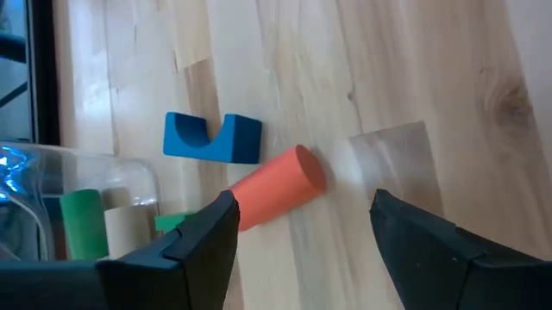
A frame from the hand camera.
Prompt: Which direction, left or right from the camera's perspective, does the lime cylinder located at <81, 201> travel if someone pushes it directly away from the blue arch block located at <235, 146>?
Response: Left

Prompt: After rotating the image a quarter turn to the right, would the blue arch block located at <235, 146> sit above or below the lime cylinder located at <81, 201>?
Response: Below

